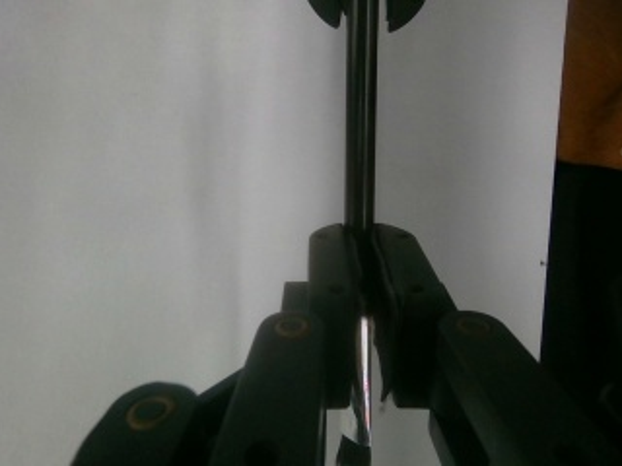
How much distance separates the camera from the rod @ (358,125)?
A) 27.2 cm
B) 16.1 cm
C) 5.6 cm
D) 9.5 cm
D
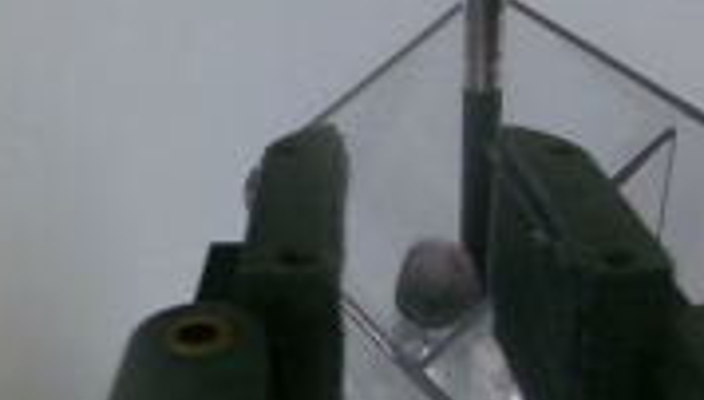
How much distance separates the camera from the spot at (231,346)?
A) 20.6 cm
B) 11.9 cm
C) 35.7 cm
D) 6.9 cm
D
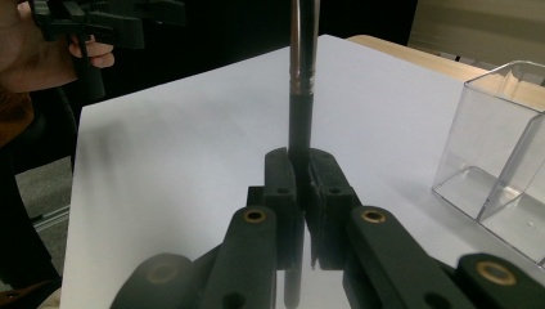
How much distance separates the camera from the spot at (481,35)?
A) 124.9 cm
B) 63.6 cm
A
